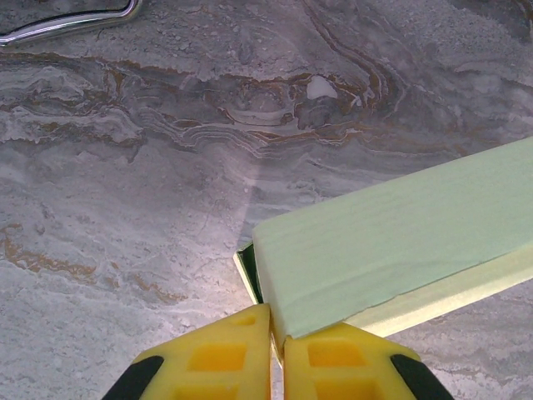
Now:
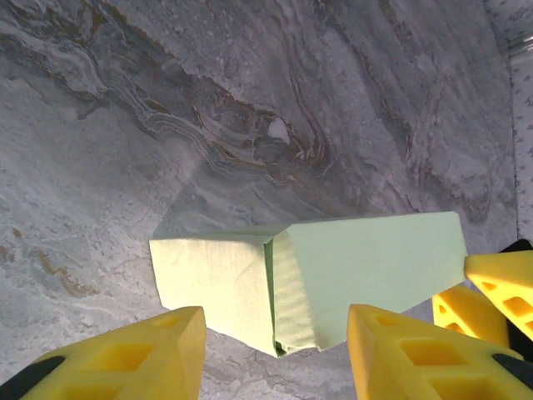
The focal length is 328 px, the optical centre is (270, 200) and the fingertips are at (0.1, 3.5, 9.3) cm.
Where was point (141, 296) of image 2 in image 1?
[225, 293]
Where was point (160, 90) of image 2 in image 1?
[185, 108]
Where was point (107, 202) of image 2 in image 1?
[171, 221]
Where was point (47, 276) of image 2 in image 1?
[144, 292]
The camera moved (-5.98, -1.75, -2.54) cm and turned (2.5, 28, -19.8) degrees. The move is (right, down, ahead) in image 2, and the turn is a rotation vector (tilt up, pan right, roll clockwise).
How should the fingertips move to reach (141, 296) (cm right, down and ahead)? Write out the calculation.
In image 1: (225, 293)
Lens distortion: small
Without the rotation = (225, 293) rotated by (-2.5, -28, 19.8) degrees = (-9, 275)
Shift in x = -9 - 141 = -150 px
Pixels from centre = -9 - 270 = -279 px
Depth = (focal length * move right - pixels from centre * move ahead) / shift = (328 * (-5.98) - (-279) * (-2.54)) / (-150) = (-1961.44 - 708.66) / (-150) = -2670.1 / (-150) = 17.8 cm
Right of the camera = (x - centre x) * depth / focal length = (141 - 270) * 17.8 / 328 = -7.0 cm
Down from the camera = (y - centre y) * depth / focal length = (296 - 200) * 17.8 / 328 = 5.2 cm
Offset = (right, down, depth) - fingertips = (-7.0, 5.2, 17.8) - (0.1, 3.5, 9.3) = (-7.1, 1.7, 8.5) cm
Would closing now pinch that exact spot? no
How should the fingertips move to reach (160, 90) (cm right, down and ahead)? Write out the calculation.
In image 1: (185, 108)
Lens distortion: small
Without the rotation = (185, 108) rotated by (-2.5, -28, 19.8) degrees = (27, 39)
Shift in x = 27 - 160 = -133 px
Pixels from centre = 27 - 270 = -243 px
Depth = (focal length * move right - pixels from centre * move ahead) / shift = (328 * (-5.98) - (-243) * (-2.54)) / (-133) = (-1961.44 - 617.22) / (-133) = -2578.66 / (-133) = 19.4 cm
Right of the camera = (x - centre x) * depth / focal length = (160 - 270) * 19.4 / 328 = -6.5 cm
Down from the camera = (y - centre y) * depth / focal length = (90 - 200) * 19.4 / 328 = -6.5 cm
Offset = (right, down, depth) - fingertips = (-6.5, -6.5, 19.4) - (0.1, 3.5, 9.3) = (-6.6, -10.0, 10.1) cm
Would closing now pinch that exact spot? no
